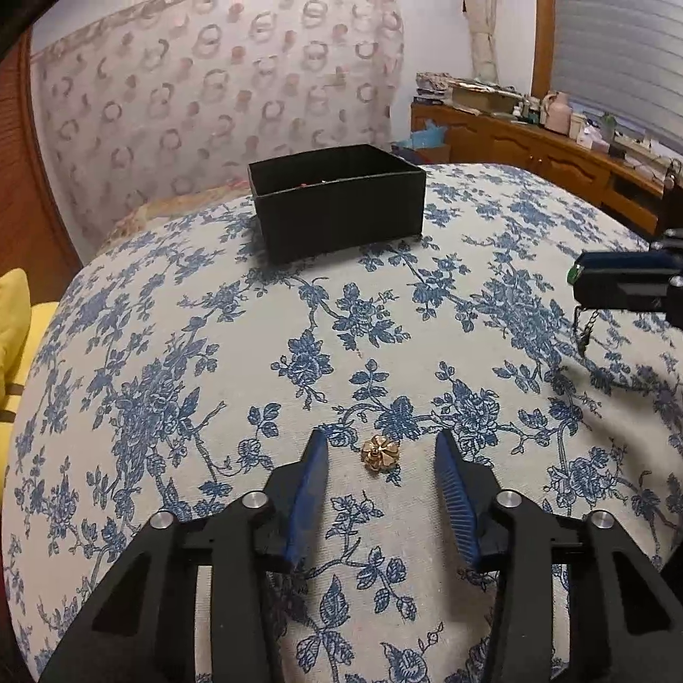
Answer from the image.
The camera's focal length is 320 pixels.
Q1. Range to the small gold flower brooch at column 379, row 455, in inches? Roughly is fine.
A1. ~5 in

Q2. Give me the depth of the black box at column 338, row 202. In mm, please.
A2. ~209 mm

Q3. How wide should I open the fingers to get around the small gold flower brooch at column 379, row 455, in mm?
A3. ~16 mm

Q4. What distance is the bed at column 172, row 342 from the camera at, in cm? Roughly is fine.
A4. ~18 cm

